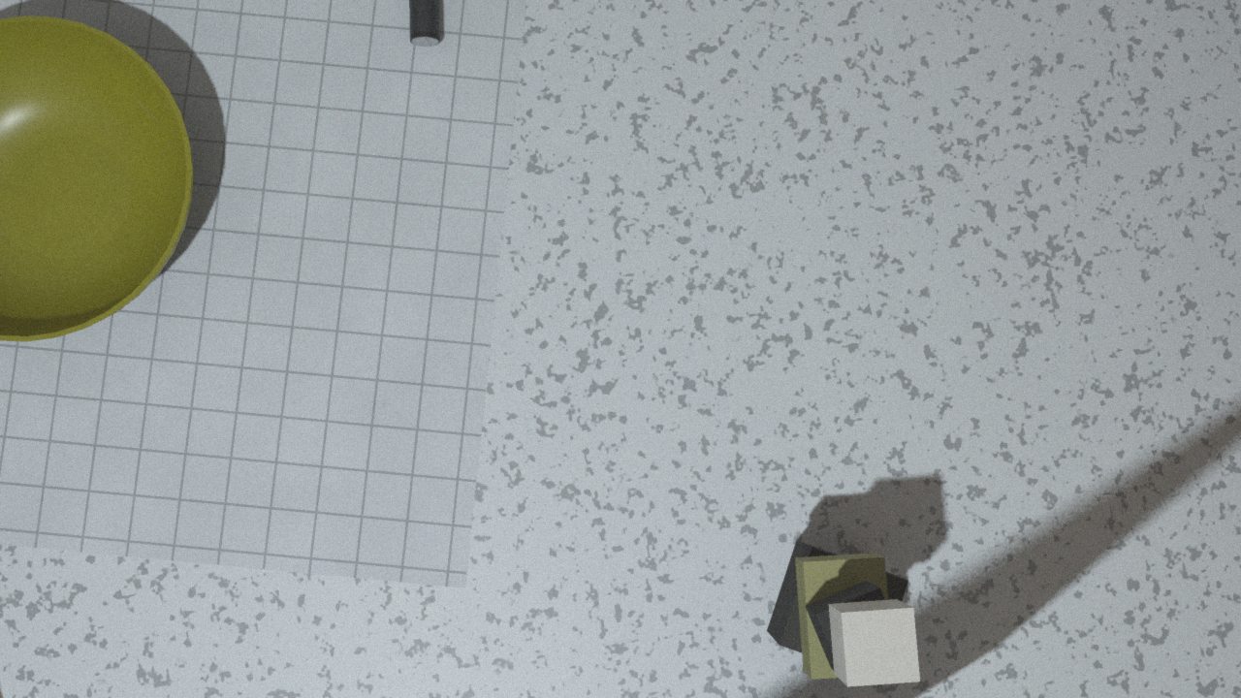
Operator: Checking: how far is the cube at (874,643) from my camera right now? Tell me briefly.
Robot: Depth: 0.565 m.
Operator: Between the spot at pixel (821,252) and the cube at (874,643), how far is it? Tell me briefly.
Robot: roughly 0.261 m
Operator: Give me the range from the camera to the spot at pixel (870,690). Tell me briefly.
Robot: Its depth is about 0.713 m.
